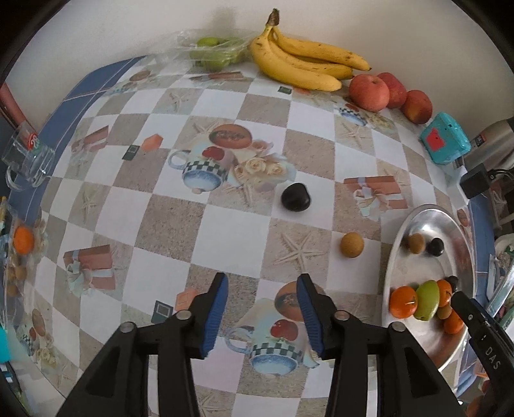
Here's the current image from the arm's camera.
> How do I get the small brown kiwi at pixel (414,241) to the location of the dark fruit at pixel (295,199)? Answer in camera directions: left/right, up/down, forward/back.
left 6.0 in, up 1.7 in and forward 0.0 in
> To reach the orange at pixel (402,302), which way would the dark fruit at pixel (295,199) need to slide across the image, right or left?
right
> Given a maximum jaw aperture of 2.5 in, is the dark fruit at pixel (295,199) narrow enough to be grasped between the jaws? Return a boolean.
true
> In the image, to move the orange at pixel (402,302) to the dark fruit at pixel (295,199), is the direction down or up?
up
